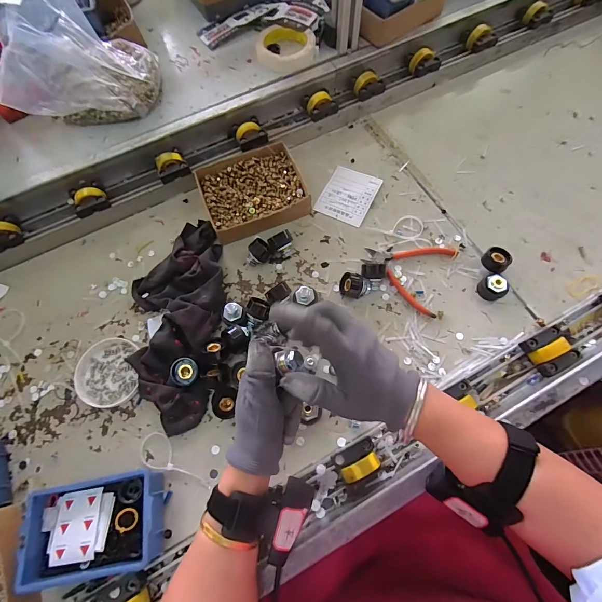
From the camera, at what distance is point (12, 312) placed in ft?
1.75

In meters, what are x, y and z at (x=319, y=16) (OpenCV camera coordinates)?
(0.035, -0.523, 0.613)

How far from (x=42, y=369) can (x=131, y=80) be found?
0.49 m

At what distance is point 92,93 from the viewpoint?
1.759ft

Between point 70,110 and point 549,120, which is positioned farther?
point 549,120

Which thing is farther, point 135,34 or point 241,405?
point 135,34

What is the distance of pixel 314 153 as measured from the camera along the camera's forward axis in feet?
2.06

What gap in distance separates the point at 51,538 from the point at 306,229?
53.2 centimetres

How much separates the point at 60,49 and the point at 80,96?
0.06 metres

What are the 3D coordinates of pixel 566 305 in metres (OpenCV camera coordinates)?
(0.402, 0.007, 0.503)

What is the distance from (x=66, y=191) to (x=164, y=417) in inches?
16.18

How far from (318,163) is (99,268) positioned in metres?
0.43

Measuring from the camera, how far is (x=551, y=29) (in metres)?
0.71

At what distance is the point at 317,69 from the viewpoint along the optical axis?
60.9cm

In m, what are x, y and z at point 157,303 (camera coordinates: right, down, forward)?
(-0.221, 0.004, 0.512)

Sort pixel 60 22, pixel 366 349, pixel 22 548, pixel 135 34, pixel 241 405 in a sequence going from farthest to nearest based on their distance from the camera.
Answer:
1. pixel 135 34
2. pixel 60 22
3. pixel 22 548
4. pixel 241 405
5. pixel 366 349

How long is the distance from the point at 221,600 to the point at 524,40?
1037 mm

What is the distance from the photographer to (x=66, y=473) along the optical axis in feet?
1.47

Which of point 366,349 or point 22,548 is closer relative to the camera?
point 366,349

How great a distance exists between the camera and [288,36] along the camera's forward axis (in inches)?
24.20

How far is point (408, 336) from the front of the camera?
0.49 m

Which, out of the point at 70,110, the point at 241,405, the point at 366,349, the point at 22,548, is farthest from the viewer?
the point at 70,110

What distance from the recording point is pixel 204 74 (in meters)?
0.61
